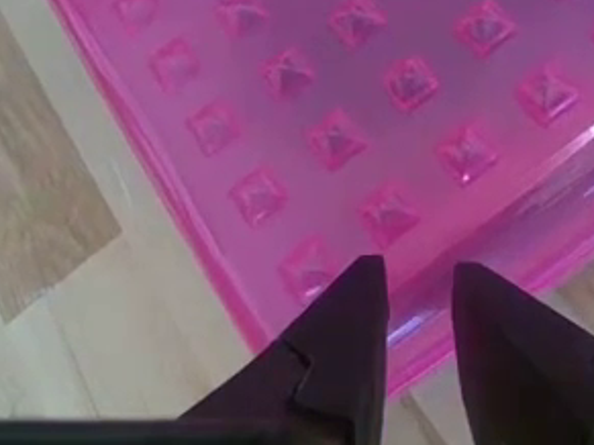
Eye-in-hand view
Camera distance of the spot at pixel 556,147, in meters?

Around 0.103m.

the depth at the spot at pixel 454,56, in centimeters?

11.0cm from the camera.

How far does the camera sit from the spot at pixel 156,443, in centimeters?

3.7cm, roughly.

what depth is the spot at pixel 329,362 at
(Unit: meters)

Depth: 0.071m.

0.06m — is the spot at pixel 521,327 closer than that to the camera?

no

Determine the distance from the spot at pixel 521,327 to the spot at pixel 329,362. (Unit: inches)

They're about 1.0in apart.

